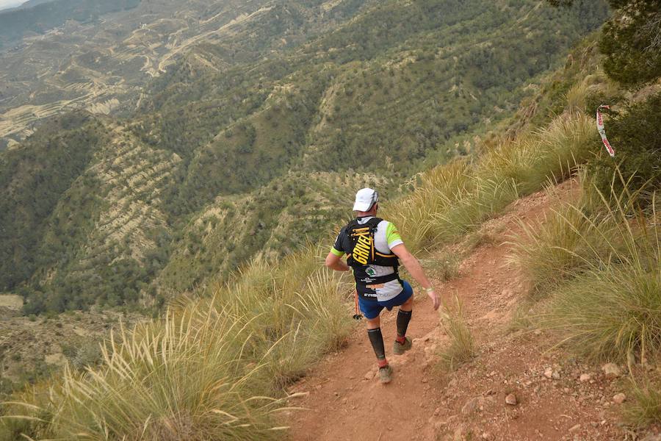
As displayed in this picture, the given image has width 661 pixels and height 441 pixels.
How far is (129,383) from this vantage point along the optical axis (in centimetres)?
309

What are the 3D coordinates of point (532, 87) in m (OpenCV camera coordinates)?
(35.81, -23.46, 71.88)

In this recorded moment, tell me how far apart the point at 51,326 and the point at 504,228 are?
46.6 m

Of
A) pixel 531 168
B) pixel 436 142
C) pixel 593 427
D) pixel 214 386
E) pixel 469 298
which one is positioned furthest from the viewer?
pixel 436 142

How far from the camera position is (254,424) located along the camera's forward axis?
295 centimetres

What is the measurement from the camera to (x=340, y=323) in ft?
15.8

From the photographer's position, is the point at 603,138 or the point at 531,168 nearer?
the point at 603,138

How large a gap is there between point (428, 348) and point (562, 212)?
6.21 ft

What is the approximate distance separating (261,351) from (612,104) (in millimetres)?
5143

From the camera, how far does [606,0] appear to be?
13.2 ft

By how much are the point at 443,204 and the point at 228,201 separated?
188ft

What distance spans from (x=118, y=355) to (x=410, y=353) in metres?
2.59

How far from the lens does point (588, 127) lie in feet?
20.1

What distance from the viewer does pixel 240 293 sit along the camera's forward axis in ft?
19.0

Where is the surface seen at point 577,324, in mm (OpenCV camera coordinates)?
(1611, 677, 2646)

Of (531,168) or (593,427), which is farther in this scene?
(531,168)

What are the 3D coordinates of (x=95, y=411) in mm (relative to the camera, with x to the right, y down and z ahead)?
(-1685, 1369, 2916)

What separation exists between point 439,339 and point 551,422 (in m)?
1.57

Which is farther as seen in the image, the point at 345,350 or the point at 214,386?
the point at 345,350

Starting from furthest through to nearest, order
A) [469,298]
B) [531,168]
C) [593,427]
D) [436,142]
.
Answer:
[436,142]
[531,168]
[469,298]
[593,427]

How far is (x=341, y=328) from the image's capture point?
4742 mm

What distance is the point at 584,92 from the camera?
31.2 ft

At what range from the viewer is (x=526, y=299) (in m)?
3.76
